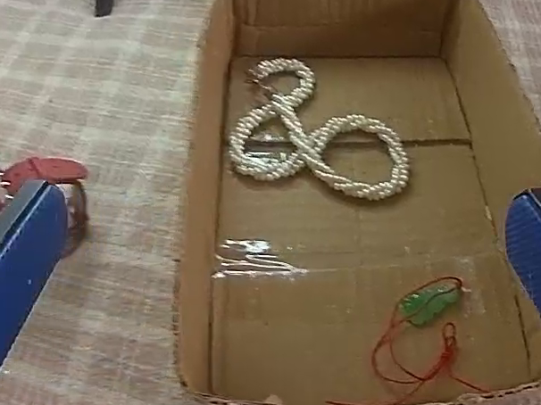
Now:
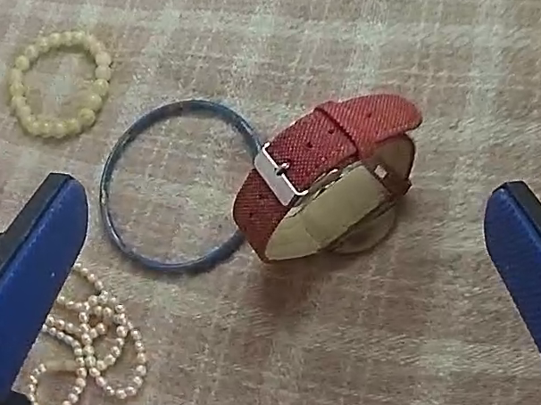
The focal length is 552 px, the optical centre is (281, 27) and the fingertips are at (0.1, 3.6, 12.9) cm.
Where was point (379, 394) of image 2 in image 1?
[54, 338]
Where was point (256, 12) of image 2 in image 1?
[27, 113]
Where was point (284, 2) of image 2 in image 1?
[44, 109]
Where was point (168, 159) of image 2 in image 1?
out of view
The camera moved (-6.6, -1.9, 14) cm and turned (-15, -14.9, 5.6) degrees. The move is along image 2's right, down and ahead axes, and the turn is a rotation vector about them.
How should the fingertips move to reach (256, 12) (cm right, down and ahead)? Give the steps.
Match in image 1: (27, 113)
Lens distortion: too large to triangulate
Estimated depth ≈ 24.4 cm
Right of the camera = (x - centre x) * depth / focal length = (256 - 281) * 24.4 / 552 = -1.1 cm
Down from the camera = (y - centre y) * depth / focal length = (12 - 27) * 24.4 / 552 = -0.7 cm
Offset = (right, down, depth) - fingertips = (-1.1, -0.7, 24.4) - (0.1, 3.6, 12.9) = (-1.2, -4.3, 11.5) cm
Between the fingers? no
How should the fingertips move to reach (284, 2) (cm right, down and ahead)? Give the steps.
Match in image 1: (44, 109)
Lens distortion: too large to triangulate
Estimated depth ≈ 24.3 cm
Right of the camera = (x - centre x) * depth / focal length = (284 - 281) * 24.3 / 552 = 0.1 cm
Down from the camera = (y - centre y) * depth / focal length = (2 - 27) * 24.3 / 552 = -1.1 cm
Offset = (right, down, depth) - fingertips = (0.1, -1.1, 24.3) - (0.1, 3.6, 12.9) = (0.0, -4.7, 11.4) cm
Between the fingers? no
